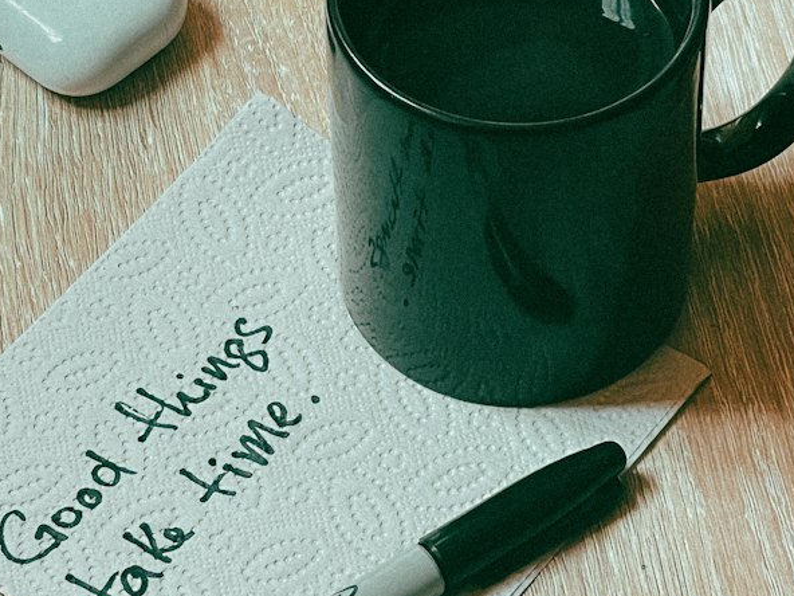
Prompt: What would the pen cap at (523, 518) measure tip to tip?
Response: 5 centimetres

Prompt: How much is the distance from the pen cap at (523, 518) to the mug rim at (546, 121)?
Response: 10 centimetres

